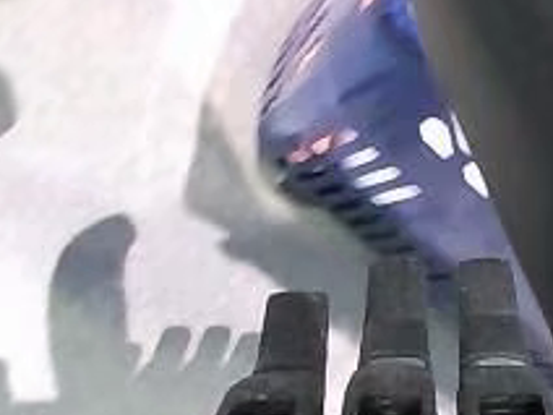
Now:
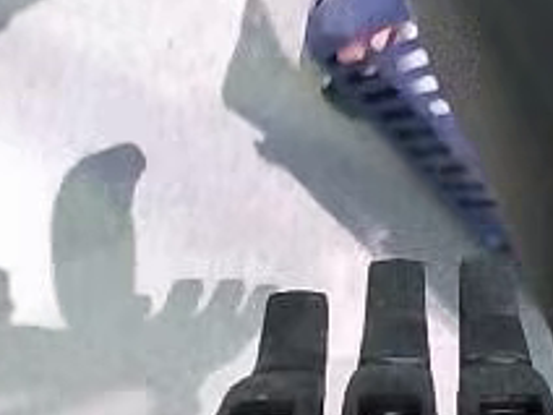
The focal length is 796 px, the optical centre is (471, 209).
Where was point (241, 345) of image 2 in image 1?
out of view
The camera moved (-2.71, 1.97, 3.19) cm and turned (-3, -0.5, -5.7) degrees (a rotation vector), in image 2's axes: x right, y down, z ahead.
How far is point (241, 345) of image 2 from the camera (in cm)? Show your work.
Match in image 1: out of view, so can't triangulate
Depth by eye ≈ 45.8 cm
